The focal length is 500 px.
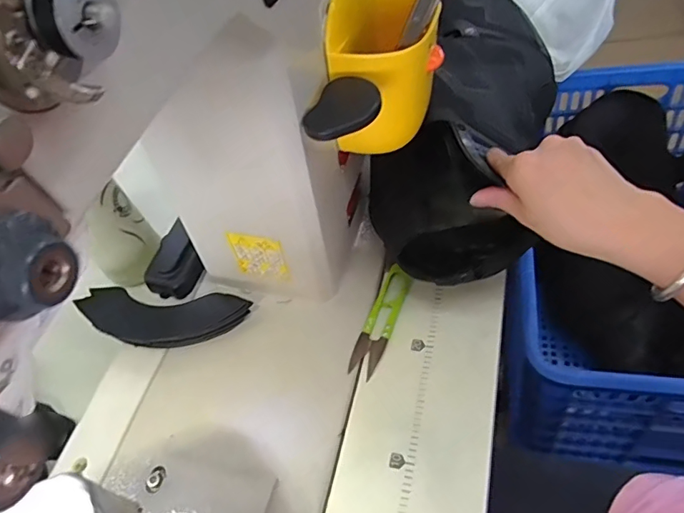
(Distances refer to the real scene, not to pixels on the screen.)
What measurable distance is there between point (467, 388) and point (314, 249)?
0.555 ft

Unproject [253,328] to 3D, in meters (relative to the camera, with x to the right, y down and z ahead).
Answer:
(-0.084, 0.068, 0.474)

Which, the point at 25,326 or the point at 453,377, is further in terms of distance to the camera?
the point at 453,377

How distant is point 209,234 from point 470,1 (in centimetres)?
37.3

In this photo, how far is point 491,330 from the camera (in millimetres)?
435

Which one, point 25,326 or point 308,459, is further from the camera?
point 308,459

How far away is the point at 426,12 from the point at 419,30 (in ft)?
0.040

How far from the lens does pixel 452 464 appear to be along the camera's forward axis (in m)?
0.375

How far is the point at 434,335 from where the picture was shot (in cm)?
44.4

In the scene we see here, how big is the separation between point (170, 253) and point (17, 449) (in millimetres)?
417

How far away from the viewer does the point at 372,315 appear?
1.529ft

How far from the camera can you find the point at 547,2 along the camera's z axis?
2.201ft

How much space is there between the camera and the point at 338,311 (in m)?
0.467

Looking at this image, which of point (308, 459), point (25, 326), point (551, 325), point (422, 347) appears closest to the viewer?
point (25, 326)

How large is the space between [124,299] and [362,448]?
275 mm

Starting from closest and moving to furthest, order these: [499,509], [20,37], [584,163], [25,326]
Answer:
[20,37]
[25,326]
[584,163]
[499,509]

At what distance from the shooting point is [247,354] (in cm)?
45.8

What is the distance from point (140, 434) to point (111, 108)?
338mm

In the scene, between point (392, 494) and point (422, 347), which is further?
point (422, 347)

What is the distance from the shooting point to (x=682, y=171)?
990 millimetres

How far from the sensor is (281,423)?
415 millimetres

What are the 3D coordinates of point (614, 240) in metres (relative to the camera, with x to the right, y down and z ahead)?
(0.181, -0.011, 0.334)

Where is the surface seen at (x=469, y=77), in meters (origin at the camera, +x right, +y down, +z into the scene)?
(0.119, -0.168, 0.471)
